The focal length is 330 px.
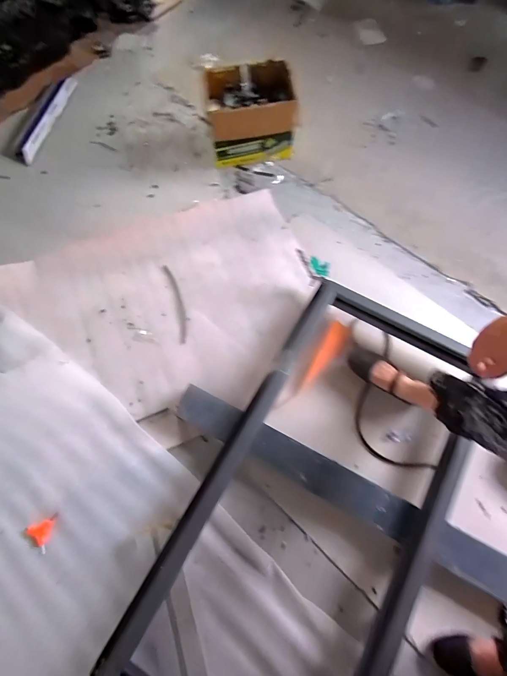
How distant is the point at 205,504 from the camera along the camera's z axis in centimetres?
89.8

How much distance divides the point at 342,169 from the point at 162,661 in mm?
1688

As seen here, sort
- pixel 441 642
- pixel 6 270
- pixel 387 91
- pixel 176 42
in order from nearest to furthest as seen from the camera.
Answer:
1. pixel 441 642
2. pixel 6 270
3. pixel 387 91
4. pixel 176 42

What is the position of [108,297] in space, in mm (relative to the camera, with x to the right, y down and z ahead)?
(-510, -142, 1156)

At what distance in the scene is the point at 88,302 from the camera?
1146 mm

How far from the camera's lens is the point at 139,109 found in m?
1.516

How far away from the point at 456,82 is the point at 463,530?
1.932m

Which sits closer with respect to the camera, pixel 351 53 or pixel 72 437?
pixel 72 437

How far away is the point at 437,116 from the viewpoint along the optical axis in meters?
1.471

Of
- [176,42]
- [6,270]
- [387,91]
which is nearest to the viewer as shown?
[6,270]

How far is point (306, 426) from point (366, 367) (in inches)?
10.01

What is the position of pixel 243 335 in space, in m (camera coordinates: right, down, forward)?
(-0.035, -0.009, 1.103)

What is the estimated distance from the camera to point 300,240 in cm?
123.8

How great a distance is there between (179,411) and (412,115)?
5.340 feet

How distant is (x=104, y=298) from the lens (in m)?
1.152

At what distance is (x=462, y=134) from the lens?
1.434m

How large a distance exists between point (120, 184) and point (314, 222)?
82.6 centimetres

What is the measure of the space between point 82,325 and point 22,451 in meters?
0.416

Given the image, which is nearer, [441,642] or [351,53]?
[441,642]

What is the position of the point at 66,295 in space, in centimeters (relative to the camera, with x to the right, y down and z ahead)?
(-65.7, -14.9, 114.9)

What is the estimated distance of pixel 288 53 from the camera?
165.9 centimetres

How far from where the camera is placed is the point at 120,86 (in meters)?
1.570

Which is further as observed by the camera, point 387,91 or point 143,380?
point 387,91
